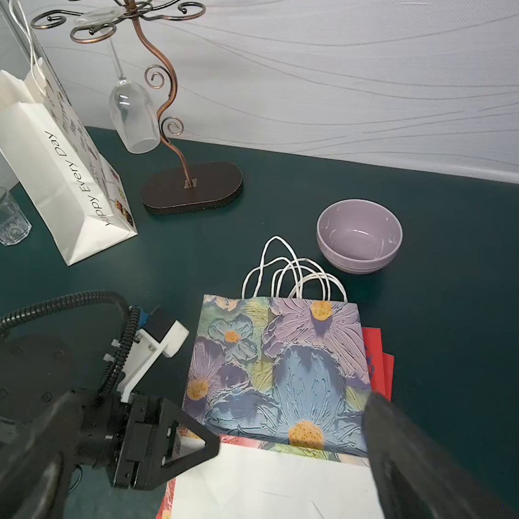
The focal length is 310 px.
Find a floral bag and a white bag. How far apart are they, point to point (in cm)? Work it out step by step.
Floral bag: pixel (277, 376), depth ≈ 36.7 cm
White bag: pixel (32, 125), depth ≈ 45.4 cm
Difference across the image ≈ 46.0 cm
Depth difference = 45.4 - 36.7 = 8.7 cm
Total distance = √(difference across the image² + depth difference²) = √(46.0² + 8.7²) = 46.8 cm
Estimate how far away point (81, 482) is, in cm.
36.5
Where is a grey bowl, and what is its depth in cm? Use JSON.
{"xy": [357, 226], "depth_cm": 49.6}
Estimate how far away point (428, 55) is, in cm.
49.3
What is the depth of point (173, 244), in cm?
57.7
